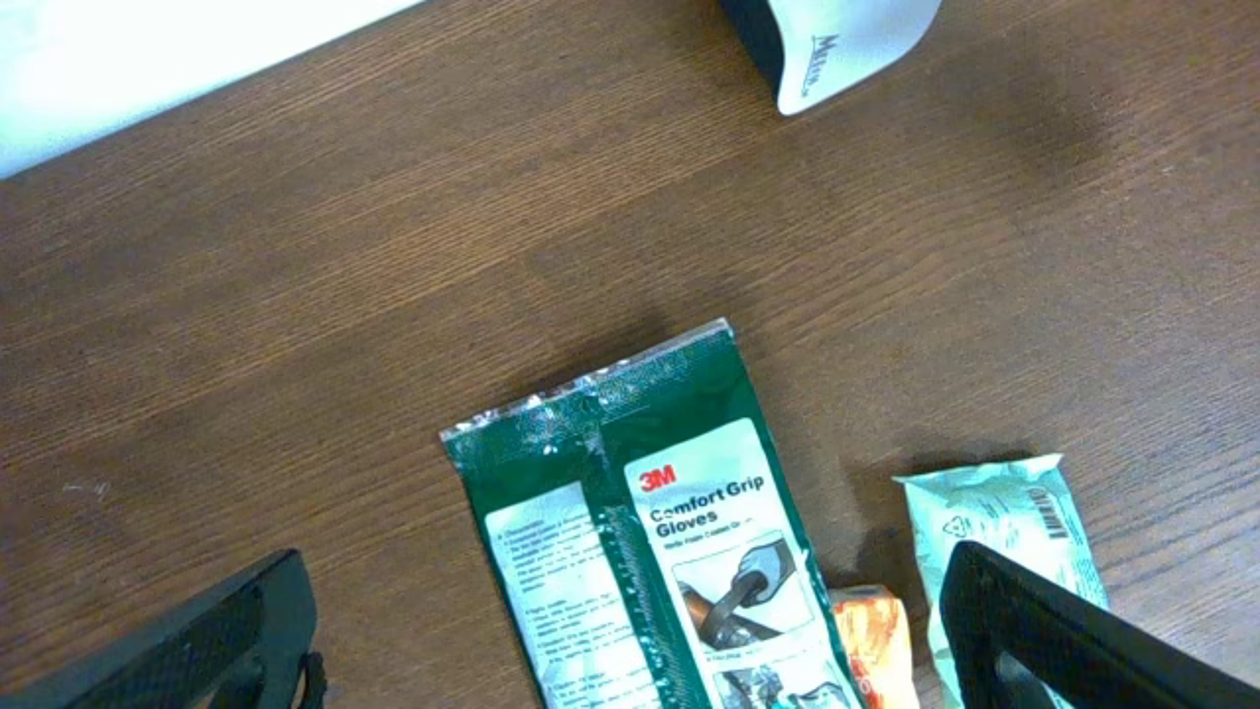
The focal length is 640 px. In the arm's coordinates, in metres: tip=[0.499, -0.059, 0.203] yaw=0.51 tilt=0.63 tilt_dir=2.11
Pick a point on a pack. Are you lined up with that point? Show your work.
Pack: pixel (650, 550)
Going straight down, the gripper lands at: (636, 506)
Error right in the picture ≈ 0.006 m
Error up in the picture ≈ -0.018 m
Picture right, in the arm's axes = (cos(yaw), sin(yaw)) = (cos(0.51), sin(0.51)) = (0.873, 0.488)
Picture up, in the arm's axes = (-sin(yaw), cos(yaw)) = (-0.488, 0.873)
Move = error right * picture right + error up * picture up = 0.006 * (0.873, 0.488) + (-0.018) * (-0.488, 0.873) = (0.014, -0.013) m
Goal = tip + move = (0.499, -0.059) + (0.014, -0.013) = (0.513, -0.072) m
Length of the move = sqrt(0.014^2 + (-0.013)^2) = 0.019 m
Lined up (within 0.02 m)? 0.019 < 0.02, so yes
